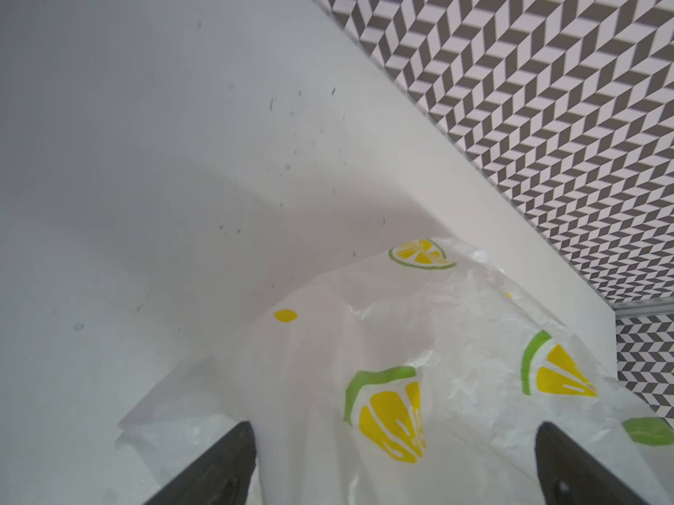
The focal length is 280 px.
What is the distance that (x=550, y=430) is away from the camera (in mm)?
72

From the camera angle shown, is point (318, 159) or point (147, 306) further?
point (318, 159)

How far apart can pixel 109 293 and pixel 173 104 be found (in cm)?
17.7

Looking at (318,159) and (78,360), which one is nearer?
(78,360)

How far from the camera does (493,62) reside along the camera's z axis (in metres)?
0.395

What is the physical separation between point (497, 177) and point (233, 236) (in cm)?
49.2

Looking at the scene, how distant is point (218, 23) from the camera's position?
14.10 inches

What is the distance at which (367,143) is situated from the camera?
41.7 centimetres

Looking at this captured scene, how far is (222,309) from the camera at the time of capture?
0.281 meters

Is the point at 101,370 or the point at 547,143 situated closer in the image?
the point at 101,370

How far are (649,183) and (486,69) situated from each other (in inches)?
13.18

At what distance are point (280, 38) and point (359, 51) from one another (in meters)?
0.133

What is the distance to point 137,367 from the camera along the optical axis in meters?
0.247

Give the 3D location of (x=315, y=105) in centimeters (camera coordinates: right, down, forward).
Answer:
(-2.4, -18.0, 39.1)

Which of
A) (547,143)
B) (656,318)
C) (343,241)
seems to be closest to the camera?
(343,241)

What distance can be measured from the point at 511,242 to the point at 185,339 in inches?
22.38

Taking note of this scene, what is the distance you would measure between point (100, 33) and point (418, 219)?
390 millimetres

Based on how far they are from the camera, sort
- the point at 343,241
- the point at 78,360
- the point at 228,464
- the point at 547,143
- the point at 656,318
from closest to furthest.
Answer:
the point at 228,464, the point at 78,360, the point at 343,241, the point at 547,143, the point at 656,318

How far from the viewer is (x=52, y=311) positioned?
237 millimetres

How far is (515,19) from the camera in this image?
349mm

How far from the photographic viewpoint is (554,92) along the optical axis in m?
0.387

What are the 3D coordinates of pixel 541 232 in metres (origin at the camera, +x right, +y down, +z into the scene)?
(0.463, -0.043, 0.585)

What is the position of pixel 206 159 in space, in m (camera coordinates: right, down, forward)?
(-0.127, -0.086, 0.311)
